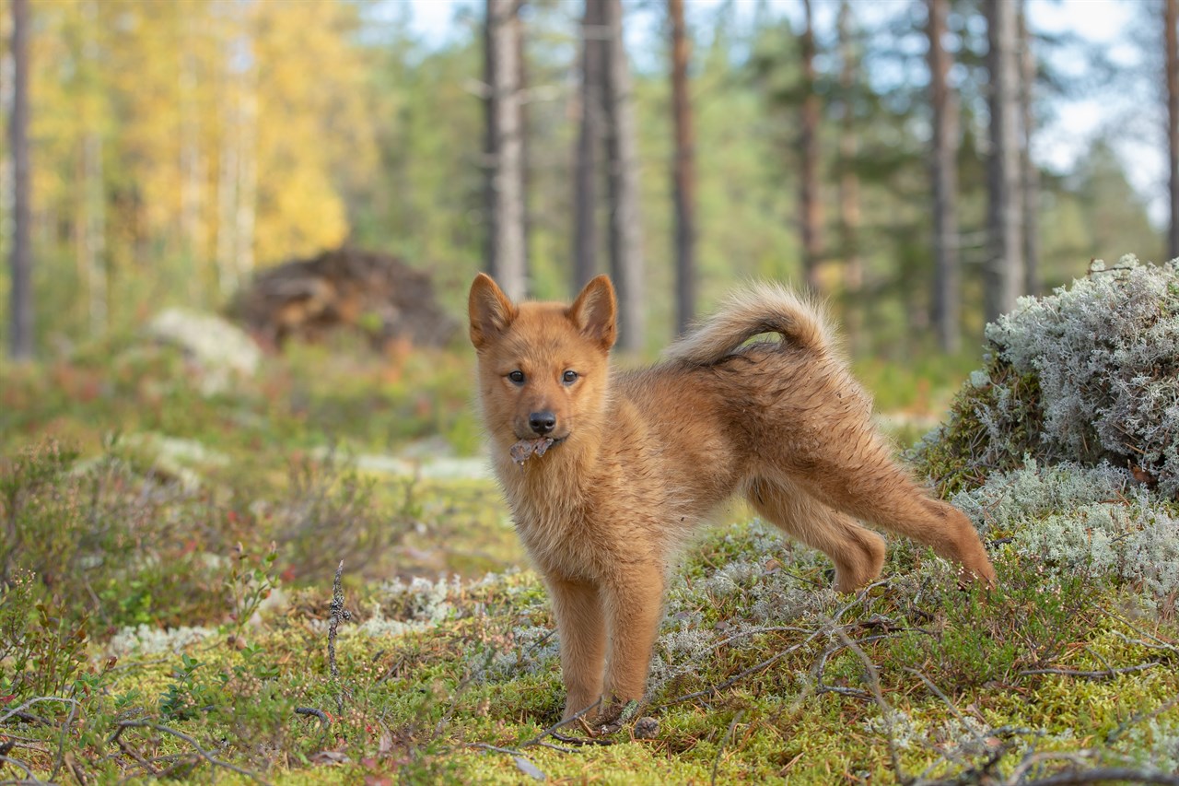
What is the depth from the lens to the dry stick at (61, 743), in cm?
301.2
